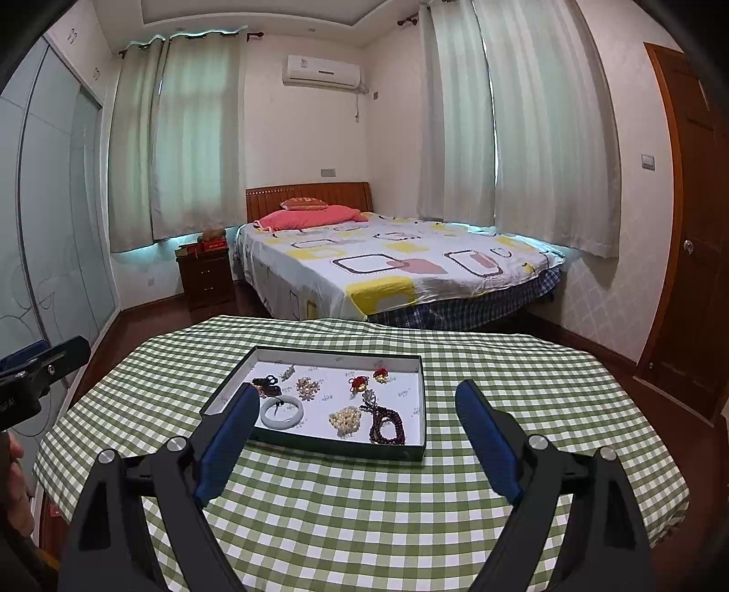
[INFO] true distance the point at x=365, y=424 to the point at x=413, y=507 (centimeters): 15.3
[INFO] the point at x=264, y=378 camera depth (centimeters): 47.3
[INFO] depth gap the point at x=365, y=424 vs the point at x=453, y=499 (centimeters): 12.9
[INFO] the point at x=292, y=372 vs the point at x=293, y=164 closest: point at x=292, y=372
[INFO] nearer of the point at x=338, y=254 and the point at x=413, y=507: point at x=413, y=507
